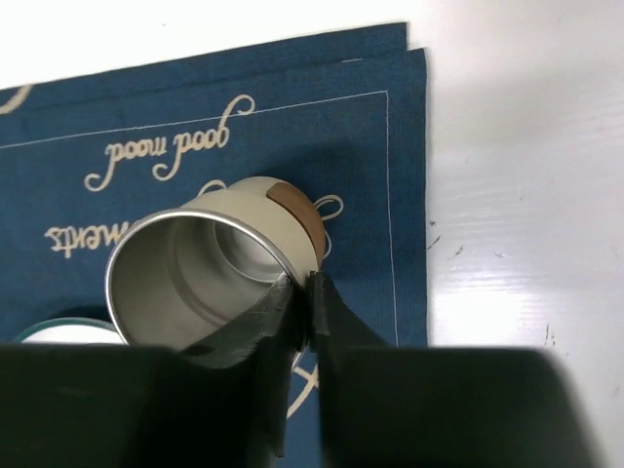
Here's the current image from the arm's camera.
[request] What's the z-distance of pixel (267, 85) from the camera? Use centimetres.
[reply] 20 cm.
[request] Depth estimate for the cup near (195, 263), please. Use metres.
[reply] 0.19 m.
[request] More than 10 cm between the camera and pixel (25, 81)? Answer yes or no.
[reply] Yes.
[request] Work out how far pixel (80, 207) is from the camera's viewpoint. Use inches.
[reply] 9 in.
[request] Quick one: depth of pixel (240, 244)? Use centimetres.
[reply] 20 cm.
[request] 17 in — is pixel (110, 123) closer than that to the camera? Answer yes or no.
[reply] Yes.
